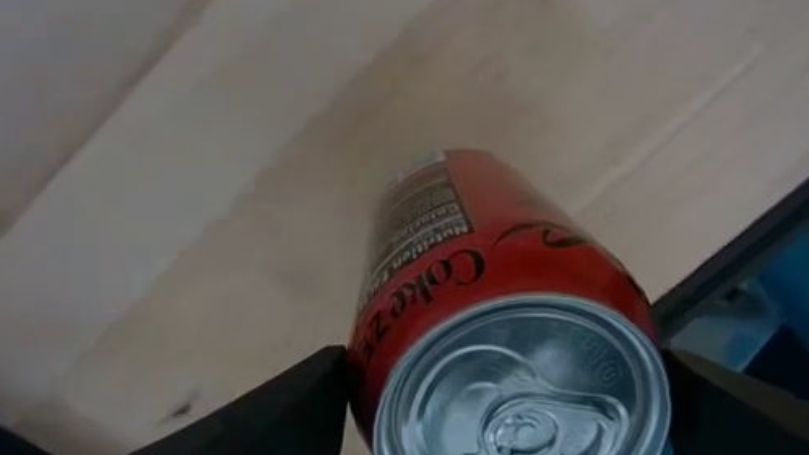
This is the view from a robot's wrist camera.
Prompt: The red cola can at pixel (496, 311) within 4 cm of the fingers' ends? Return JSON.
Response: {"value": true}

